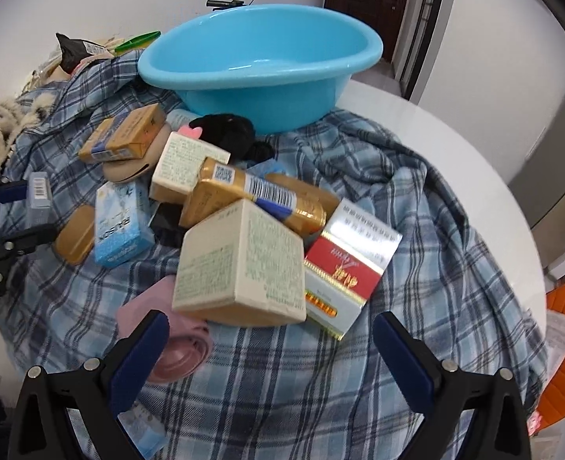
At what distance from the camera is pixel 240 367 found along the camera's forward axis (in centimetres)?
15.0

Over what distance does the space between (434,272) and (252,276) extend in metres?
0.16

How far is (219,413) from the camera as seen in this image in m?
0.13

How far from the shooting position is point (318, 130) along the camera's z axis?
287mm

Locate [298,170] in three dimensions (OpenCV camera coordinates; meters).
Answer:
(0.017, -0.063, 0.248)

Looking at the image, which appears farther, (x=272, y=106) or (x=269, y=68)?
(x=272, y=106)

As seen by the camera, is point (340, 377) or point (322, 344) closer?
point (340, 377)

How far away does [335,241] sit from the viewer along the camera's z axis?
16.9 centimetres

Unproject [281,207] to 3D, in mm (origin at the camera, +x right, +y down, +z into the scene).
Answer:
(-1, -13, 143)

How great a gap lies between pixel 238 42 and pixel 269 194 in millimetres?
363

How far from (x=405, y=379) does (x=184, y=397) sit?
14.7 centimetres

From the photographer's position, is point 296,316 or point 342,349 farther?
point 342,349

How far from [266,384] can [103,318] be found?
14.5 centimetres

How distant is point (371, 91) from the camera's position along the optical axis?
42.3 cm

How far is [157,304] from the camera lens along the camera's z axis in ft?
0.48

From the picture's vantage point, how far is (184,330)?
128 mm

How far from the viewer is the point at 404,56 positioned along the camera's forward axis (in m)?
2.23

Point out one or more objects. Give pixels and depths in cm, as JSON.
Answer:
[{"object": "big cream box", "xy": [243, 262], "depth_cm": 11.1}]
